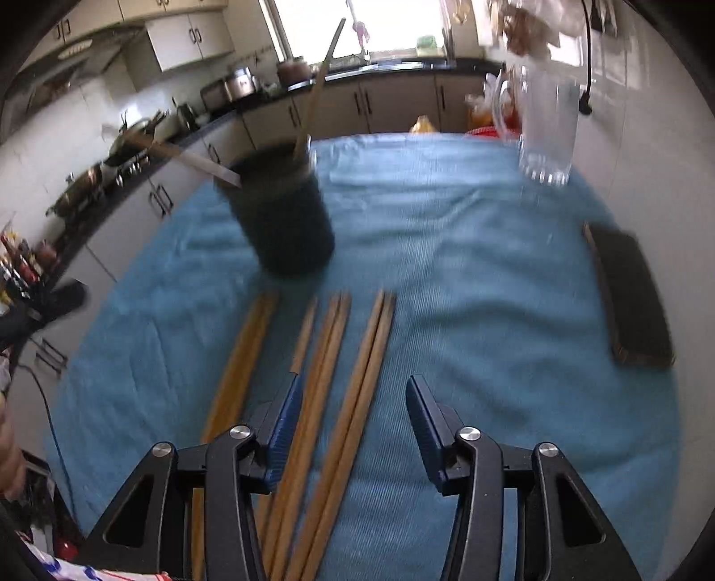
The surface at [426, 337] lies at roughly 7.0 inches from the camera.
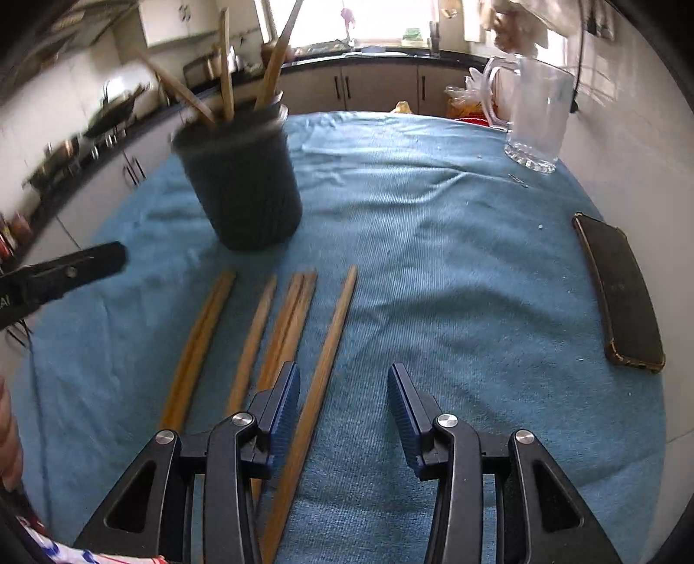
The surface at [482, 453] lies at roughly 2.5 inches from the camera.
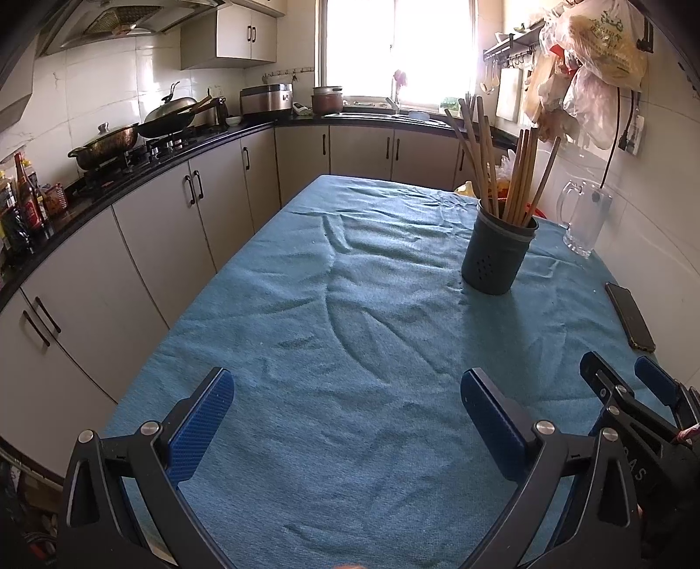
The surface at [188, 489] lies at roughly 5.3 inches from the camera.
